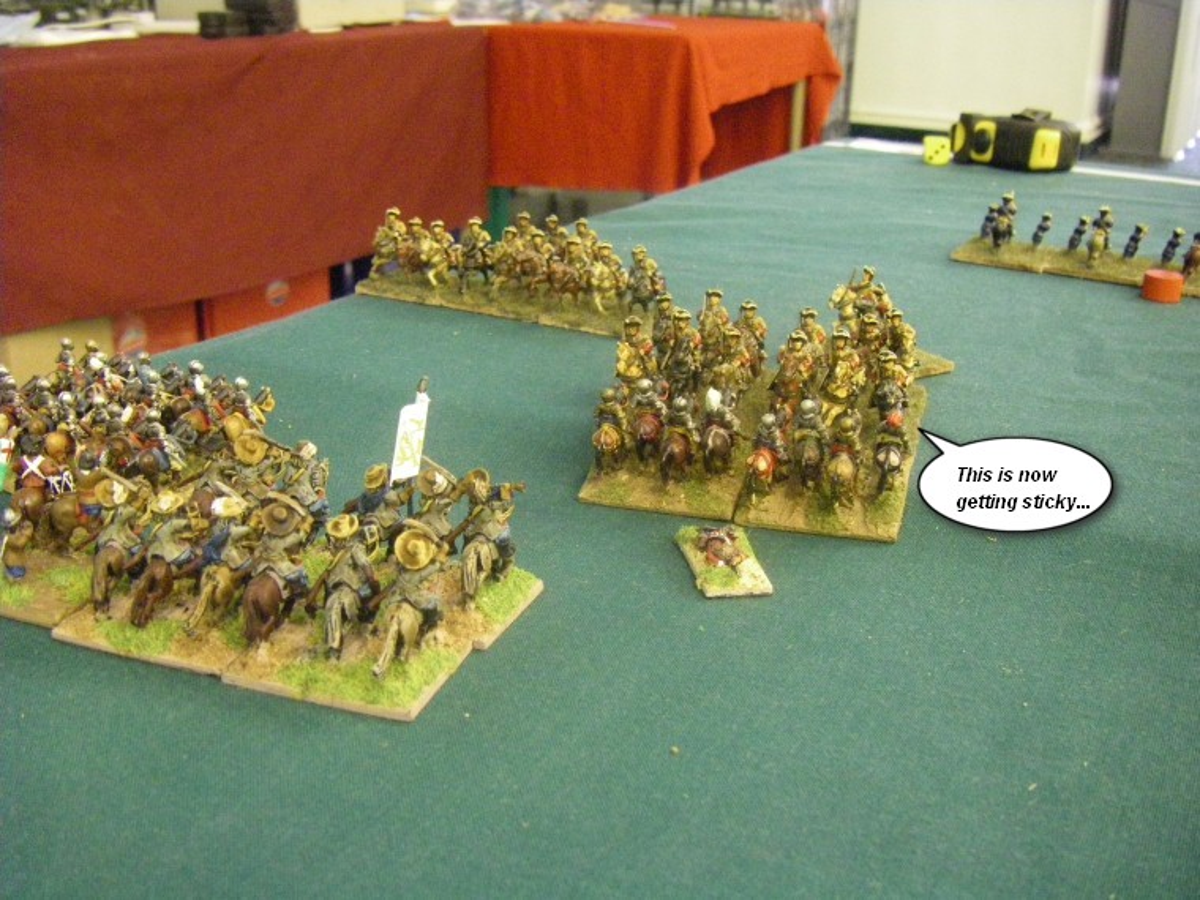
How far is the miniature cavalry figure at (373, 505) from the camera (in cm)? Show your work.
Endpoints: (411, 479), (367, 547)
Actual size ≈ 1.8 cm
Size in pixels = √((411 - 367)² + (547 - 479)²) = 81 px
Focal length ≈ 1320 px
Depth = focal length × actual size / size in pixels = 1320 × 1.8 / 81 = 29.3 cm
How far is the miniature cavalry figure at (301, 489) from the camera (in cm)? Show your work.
Endpoints: (304, 440), (311, 541)
Actual size ≈ 2.3 cm
Size in pixels = √((311 - 304)² + (541 - 440)²) = 101 px
Depth = focal length × actual size / size in pixels = 1320 × 2.3 / 101 = 30.1 cm
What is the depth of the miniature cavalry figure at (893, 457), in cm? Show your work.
Endpoints: (890, 409), (890, 489)
Actual size ≈ 2.0 cm
Size in pixels = 489 - 409 = 80 px
Depth = focal length × actual size / size in pixels = 1320 × 2.0 / 80 = 33.0 cm
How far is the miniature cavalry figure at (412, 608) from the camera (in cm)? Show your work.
Endpoints: (418, 522), (381, 677)
Actual size ≈ 3.1 cm
Size in pixels = √((418 - 381)² + (677 - 522)²) = 159 px
Depth = focal length × actual size / size in pixels = 1320 × 3.1 / 159 = 25.7 cm
